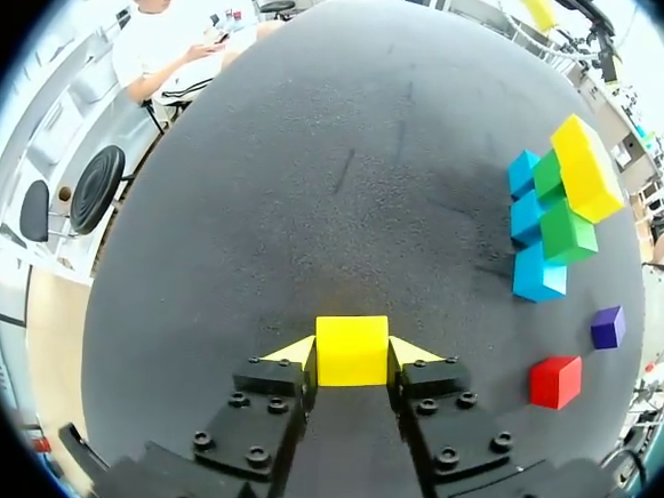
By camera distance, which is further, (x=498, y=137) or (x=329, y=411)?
(x=498, y=137)

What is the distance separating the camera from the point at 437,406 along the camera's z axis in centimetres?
5.3

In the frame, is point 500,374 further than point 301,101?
No

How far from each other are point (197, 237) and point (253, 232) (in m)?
0.042

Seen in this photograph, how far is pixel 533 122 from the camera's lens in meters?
0.190

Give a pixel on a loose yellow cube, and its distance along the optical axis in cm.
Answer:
(352,350), 9.9 cm

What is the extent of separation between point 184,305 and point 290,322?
7.2 centimetres

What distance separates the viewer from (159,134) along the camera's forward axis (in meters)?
1.058

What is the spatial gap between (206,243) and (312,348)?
99 millimetres

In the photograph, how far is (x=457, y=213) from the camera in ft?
0.487

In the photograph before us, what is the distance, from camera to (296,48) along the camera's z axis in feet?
0.723

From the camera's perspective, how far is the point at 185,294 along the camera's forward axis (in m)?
0.132

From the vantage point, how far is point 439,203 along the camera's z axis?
0.493ft

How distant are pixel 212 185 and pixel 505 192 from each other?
8.99 inches

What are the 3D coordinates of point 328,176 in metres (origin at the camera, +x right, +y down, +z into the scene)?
(-0.003, -0.049, 0.157)

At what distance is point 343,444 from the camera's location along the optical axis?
0.105 m

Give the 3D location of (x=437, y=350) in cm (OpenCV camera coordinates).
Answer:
(6.0, 5.9, 12.1)

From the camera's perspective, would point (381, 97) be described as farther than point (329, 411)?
Yes
